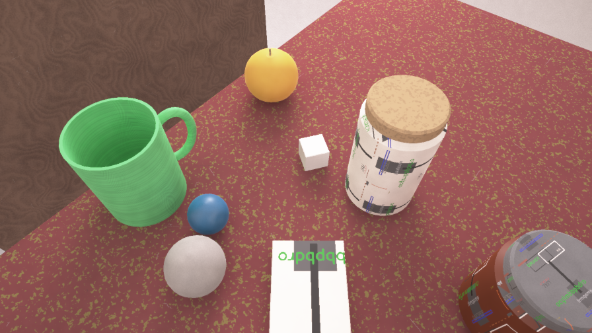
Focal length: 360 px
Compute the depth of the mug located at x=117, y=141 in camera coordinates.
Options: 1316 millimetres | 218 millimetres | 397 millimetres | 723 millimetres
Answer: 397 millimetres
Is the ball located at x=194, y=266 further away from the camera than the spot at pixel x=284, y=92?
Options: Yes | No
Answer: No
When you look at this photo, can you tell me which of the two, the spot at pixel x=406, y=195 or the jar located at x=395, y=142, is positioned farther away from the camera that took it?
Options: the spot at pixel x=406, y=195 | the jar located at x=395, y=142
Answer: the spot at pixel x=406, y=195
